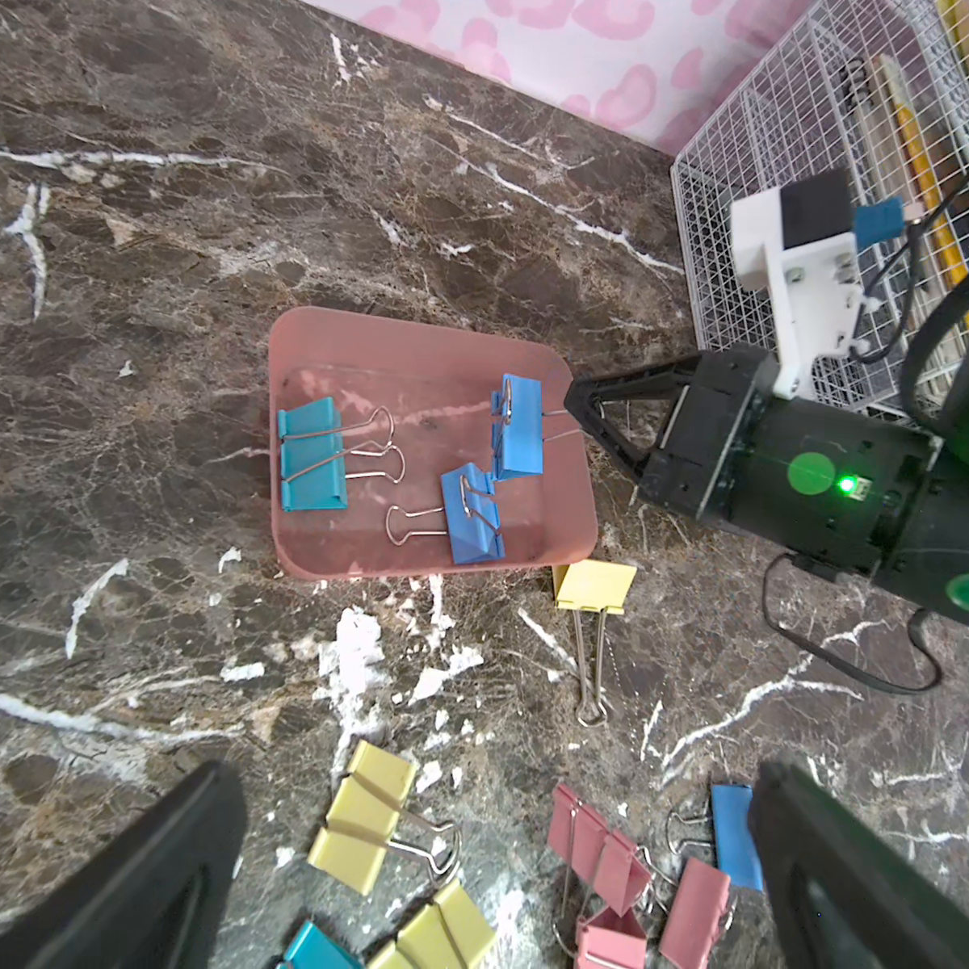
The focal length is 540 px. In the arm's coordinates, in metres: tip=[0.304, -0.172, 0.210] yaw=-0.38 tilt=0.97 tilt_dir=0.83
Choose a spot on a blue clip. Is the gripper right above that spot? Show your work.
Blue clip: pixel (518, 428)
Going straight down, the gripper lands at: (304, 757)
Offset right in the picture ≈ 0.083 m
Offset up in the picture ≈ 0.155 m
Picture right, in the arm's axes = (cos(yaw), sin(yaw)) = (cos(-0.38), sin(-0.38)) = (0.929, -0.371)
Picture up, in the arm's axes = (-sin(yaw), cos(yaw)) = (0.371, 0.929)
Move = offset right * picture right + offset up * picture up = 0.083 * (0.929, -0.371) + 0.155 * (0.371, 0.929) = (0.135, 0.113) m
Goal = tip + move = (0.304, -0.172) + (0.135, 0.113) = (0.439, -0.059) m
Length of the move = sqrt(0.135^2 + 0.113^2) = 0.176 m
Lined up (within 0.02 m)? 0.176 >= 0.02, so no
